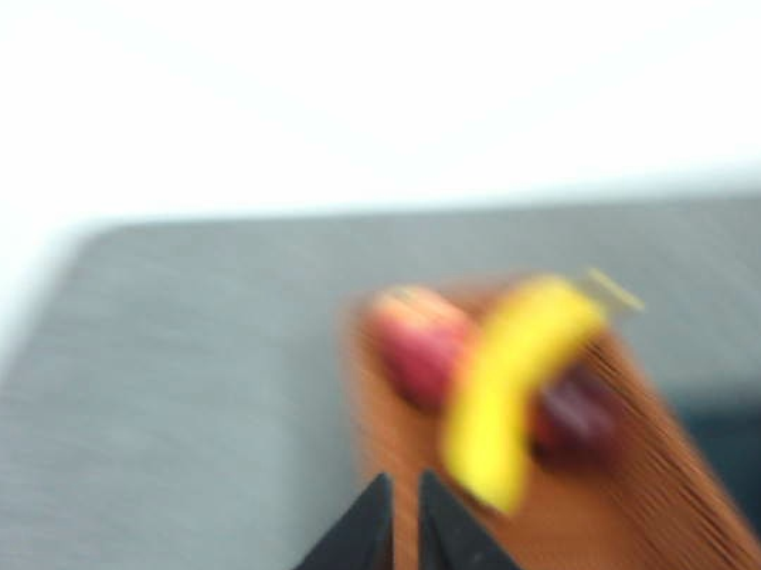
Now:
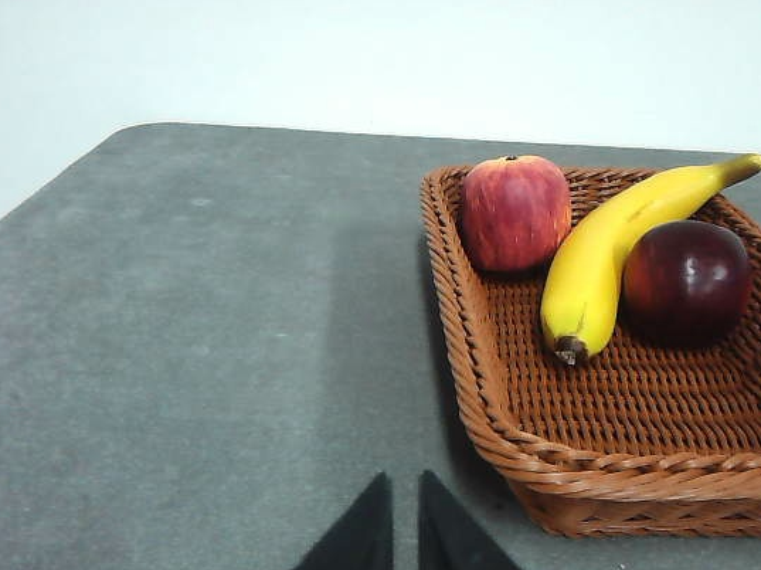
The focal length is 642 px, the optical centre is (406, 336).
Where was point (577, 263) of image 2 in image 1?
[476, 420]
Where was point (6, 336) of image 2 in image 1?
[19, 526]
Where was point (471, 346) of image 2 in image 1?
hidden
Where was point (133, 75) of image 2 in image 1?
[88, 199]
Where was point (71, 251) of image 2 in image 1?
[58, 417]
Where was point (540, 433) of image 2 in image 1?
out of view
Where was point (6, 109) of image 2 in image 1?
out of view
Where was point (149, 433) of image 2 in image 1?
out of view
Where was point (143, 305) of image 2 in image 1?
[127, 475]
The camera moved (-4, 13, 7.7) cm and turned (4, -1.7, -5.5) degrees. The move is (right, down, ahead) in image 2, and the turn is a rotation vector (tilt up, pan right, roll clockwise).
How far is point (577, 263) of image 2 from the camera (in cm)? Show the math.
Match in image 1: (476, 420)
Lens distortion: small
With the camera's turn undone = (476, 420) rotated by (-4, 1.7, 5.5) degrees = (486, 474)
Shift in y = 474 - 263 = 211 px
Pixels from centre = 474 - 336 = 138 px
Depth = (focal length × move down - pixels from centre × move ahead) / shift = (642 × 13 - 138 × 7.7) / 211 = (8346 - 1062.6) / 211 = 7283.4 / 211 = 34.5 cm
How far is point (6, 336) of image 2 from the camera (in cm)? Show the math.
Match in image 1: (19, 526)
Lens distortion: small
With the camera's turn undone = (19, 526) rotated by (-4, 1.7, 5.5) degrees = (18, 534)
Shift in y = 534 - 336 = 198 px
Pixels from centre = 534 - 336 = 198 px
Depth = (focal length × move down - pixels from centre × move ahead) / shift = (642 × 13 - 198 × 7.7) / 198 = (8346 - 1524.6) / 198 = 6821.4 / 198 = 34.5 cm
